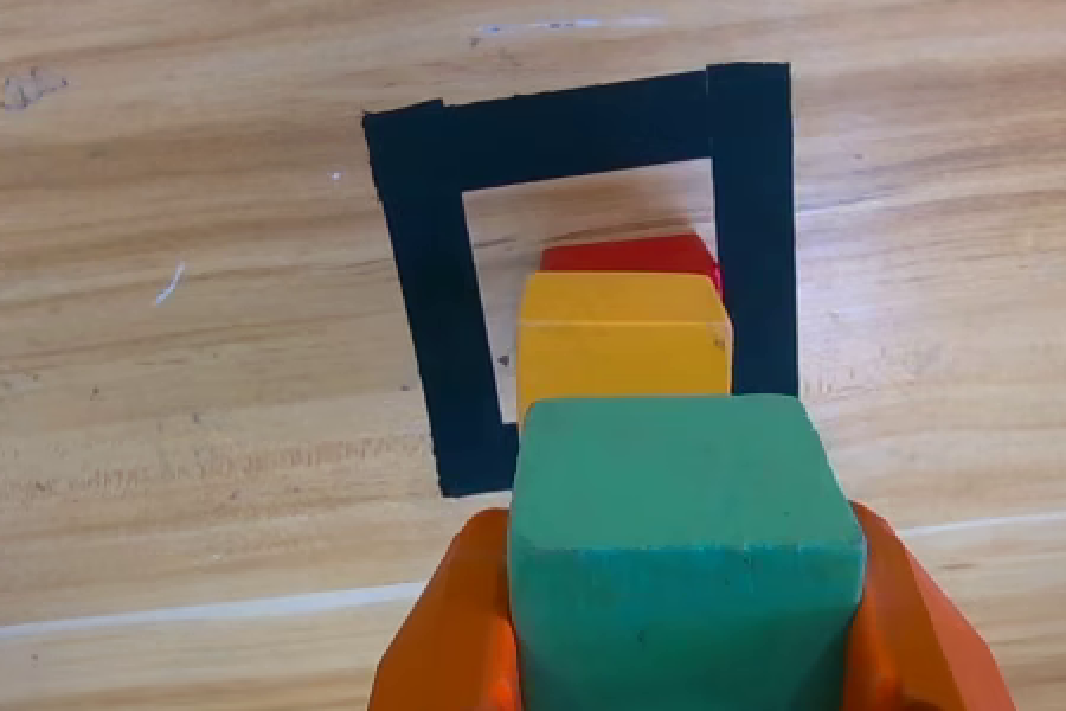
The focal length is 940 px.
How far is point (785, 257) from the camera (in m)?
0.239
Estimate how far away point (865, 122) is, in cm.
22.5
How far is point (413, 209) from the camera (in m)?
0.232
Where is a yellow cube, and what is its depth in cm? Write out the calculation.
Position in the image: (598, 335)
Endpoints: (517, 348), (730, 348)
Size in the image = 730 - 517 = 213 px
Real size ≈ 3.8 cm
Distance from the camera = focal length × real size / size in the image = 940 × 3.8 / 213 = 16.8 cm
